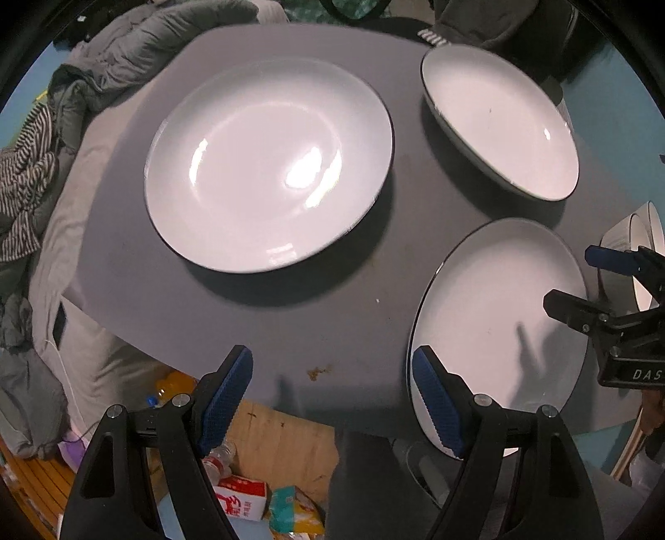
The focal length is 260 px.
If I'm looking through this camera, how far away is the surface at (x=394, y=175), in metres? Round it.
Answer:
0.17
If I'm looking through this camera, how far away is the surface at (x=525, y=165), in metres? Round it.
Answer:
0.16
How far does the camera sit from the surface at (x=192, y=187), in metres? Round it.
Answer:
0.15
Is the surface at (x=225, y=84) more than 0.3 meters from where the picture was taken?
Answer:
No
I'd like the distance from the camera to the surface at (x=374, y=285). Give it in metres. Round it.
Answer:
0.16
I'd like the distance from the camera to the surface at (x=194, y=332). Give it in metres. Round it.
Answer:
0.16
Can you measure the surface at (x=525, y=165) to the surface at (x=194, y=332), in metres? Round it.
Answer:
0.30
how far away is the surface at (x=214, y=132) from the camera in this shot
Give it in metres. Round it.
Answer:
0.15
